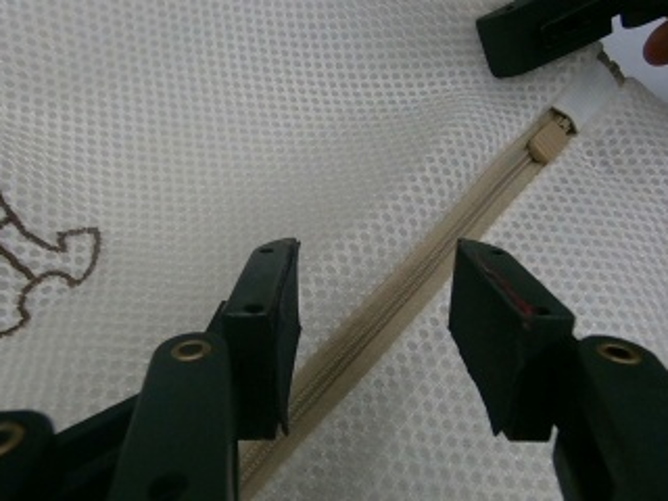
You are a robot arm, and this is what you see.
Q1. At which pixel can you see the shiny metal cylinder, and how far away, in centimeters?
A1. I don't see the shiny metal cylinder anywhere in the frame.

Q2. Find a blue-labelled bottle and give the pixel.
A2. There isn't a blue-labelled bottle in this view.

Q3. Let me know the depth of the beige zipper seen at <433, 259>. Answer in a sentence.
A3. The beige zipper seen at <433, 259> appears at a camera distance of 15.6 cm.

